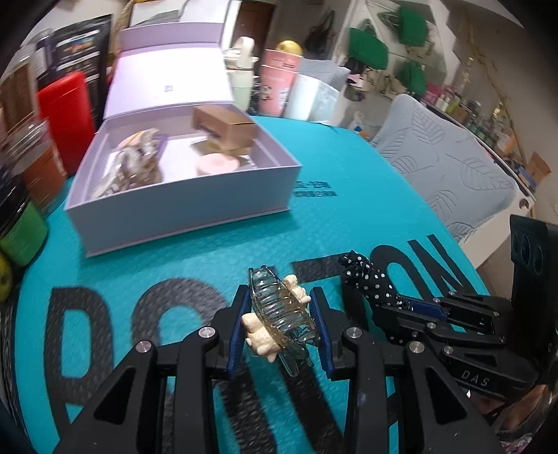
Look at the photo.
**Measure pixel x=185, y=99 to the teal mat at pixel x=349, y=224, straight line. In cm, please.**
It comes to 31.5cm.

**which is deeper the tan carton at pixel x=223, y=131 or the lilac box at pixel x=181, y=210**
The tan carton is more distant.

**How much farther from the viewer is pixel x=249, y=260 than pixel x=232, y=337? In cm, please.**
Pixel x=249, y=260 is 10.9cm farther back.

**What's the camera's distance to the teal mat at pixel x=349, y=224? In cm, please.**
I'd estimate 25.3cm.

